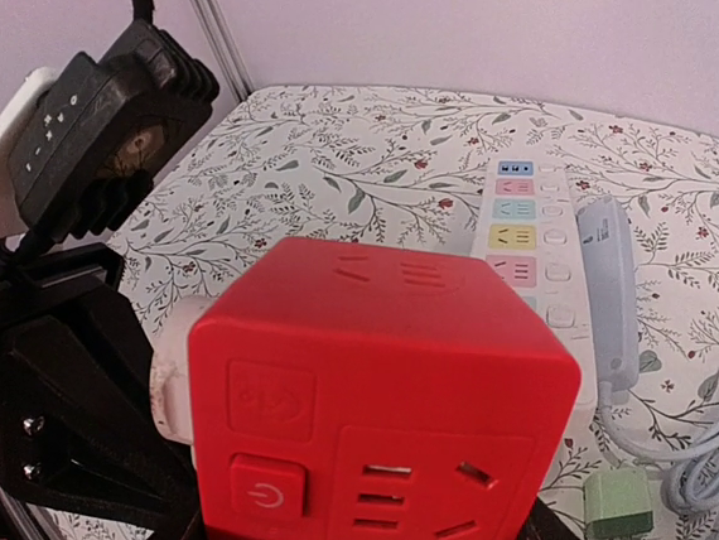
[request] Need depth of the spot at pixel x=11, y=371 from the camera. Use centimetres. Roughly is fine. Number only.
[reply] 8
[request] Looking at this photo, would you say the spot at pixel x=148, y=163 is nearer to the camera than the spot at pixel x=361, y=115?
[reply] yep
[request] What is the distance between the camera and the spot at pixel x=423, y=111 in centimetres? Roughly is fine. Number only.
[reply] 55
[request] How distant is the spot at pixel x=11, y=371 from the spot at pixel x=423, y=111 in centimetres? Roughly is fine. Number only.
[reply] 56
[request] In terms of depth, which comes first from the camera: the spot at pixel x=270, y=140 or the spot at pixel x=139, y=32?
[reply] spot at pixel x=139, y=32
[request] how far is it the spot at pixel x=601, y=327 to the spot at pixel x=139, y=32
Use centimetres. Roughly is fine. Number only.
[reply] 31
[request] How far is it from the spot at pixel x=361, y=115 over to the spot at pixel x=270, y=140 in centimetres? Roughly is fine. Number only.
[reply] 14
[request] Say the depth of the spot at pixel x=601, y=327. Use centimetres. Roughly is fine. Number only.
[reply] 27
